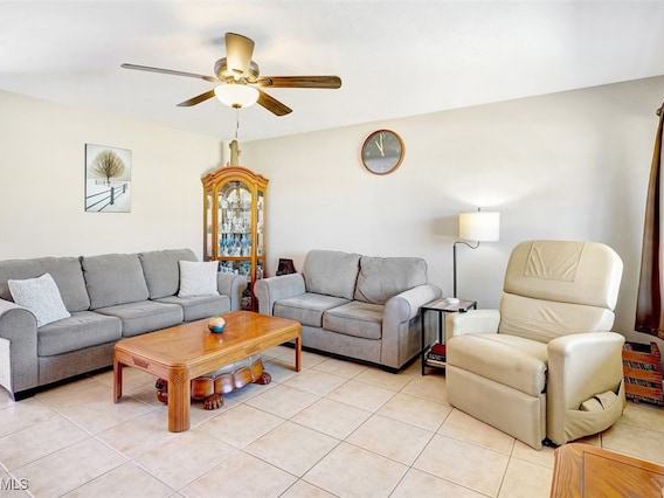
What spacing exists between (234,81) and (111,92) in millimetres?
1705

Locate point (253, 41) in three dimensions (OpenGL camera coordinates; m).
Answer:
(-0.48, 1.27, -2.34)

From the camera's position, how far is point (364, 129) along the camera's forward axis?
447 cm

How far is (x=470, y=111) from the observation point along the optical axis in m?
3.82

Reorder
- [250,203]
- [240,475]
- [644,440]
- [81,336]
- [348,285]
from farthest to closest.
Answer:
[250,203], [348,285], [81,336], [644,440], [240,475]

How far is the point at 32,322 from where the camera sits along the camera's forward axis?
269cm

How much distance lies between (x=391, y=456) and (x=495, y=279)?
7.24ft

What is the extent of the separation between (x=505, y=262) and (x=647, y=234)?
1.09m

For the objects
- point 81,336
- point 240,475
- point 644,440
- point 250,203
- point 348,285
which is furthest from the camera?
point 250,203

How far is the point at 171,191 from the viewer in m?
4.74

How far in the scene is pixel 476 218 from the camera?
3.36 meters

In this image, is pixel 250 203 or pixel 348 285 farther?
pixel 250 203

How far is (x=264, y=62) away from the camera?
8.89 ft

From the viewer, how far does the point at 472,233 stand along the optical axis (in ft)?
11.1

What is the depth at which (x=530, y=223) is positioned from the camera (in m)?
3.58

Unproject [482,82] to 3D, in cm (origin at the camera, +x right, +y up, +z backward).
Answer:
(121, 134, -314)

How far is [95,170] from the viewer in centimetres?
397

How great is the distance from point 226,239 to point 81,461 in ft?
11.0

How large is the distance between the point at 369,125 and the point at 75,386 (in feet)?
12.4

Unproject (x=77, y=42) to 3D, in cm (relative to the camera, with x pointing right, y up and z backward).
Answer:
(-162, 132, -241)

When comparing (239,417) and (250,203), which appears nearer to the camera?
(239,417)

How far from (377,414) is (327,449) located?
0.54 m

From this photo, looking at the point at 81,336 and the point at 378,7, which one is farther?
the point at 81,336
